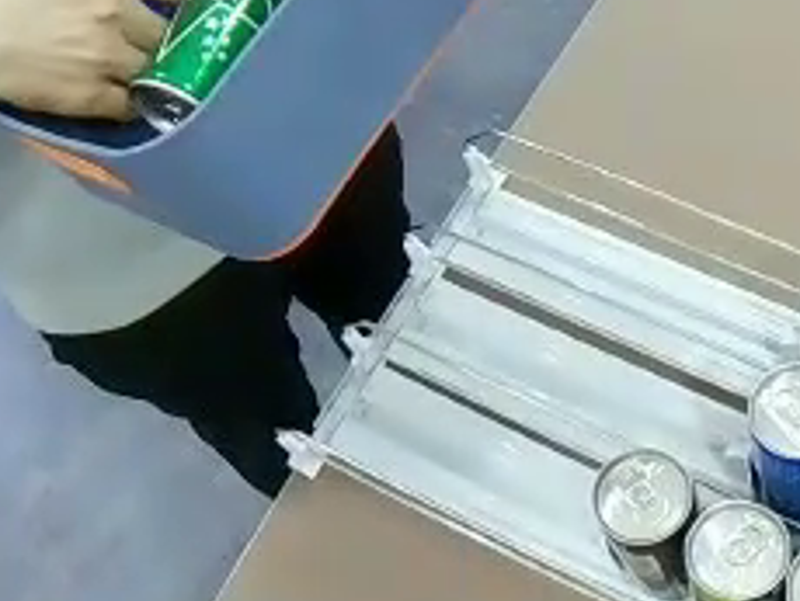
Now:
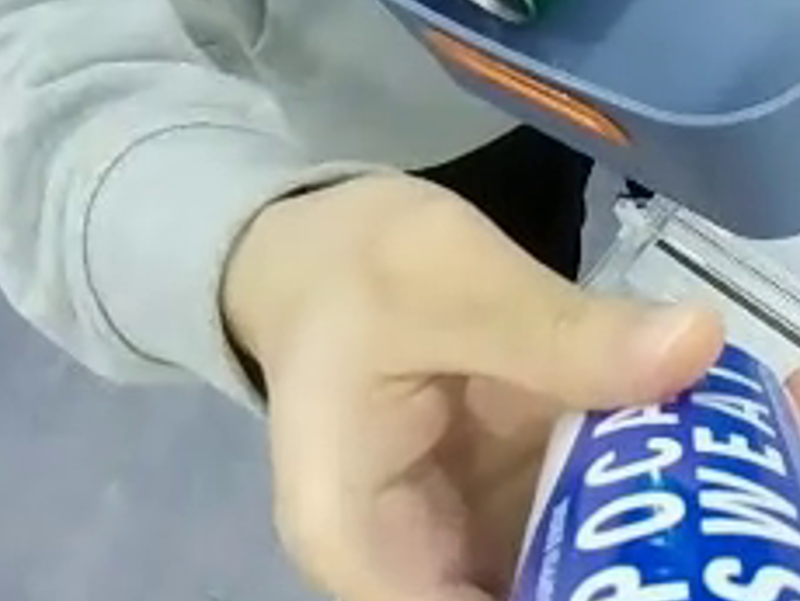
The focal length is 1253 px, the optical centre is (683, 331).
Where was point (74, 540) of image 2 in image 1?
out of view
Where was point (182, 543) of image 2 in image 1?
out of view
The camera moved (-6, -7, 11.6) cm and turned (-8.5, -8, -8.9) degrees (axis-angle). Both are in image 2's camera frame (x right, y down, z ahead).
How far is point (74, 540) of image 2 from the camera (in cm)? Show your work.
In image 1: out of view, so can't triangulate
Depth by eye ≈ 165.2 cm
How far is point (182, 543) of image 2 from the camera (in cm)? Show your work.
In image 1: out of view, so can't triangulate
Depth by eye ≈ 163.0 cm
